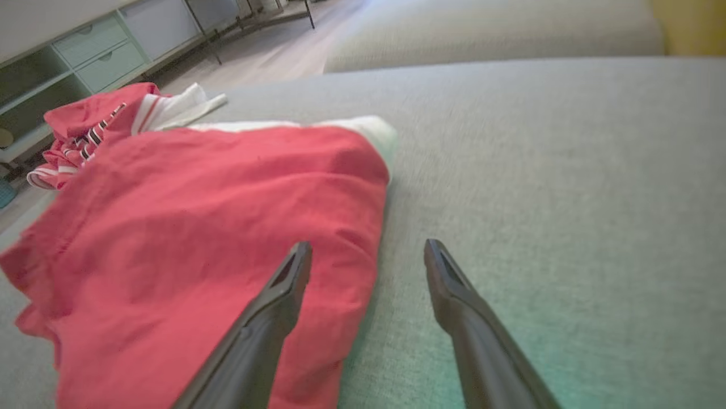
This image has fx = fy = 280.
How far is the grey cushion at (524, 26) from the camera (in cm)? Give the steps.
Real span ≈ 50.2 cm
Edge pixels: (343, 36), (655, 19)
Span in the image = √((655 - 343)² + (36 - 19)²) = 312 px
Distance from the camera = focal length × real span / span in the image = 280 × 50.2 / 312 = 45.1 cm
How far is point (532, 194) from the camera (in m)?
0.15
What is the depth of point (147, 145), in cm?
15.4
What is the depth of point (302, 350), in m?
0.10
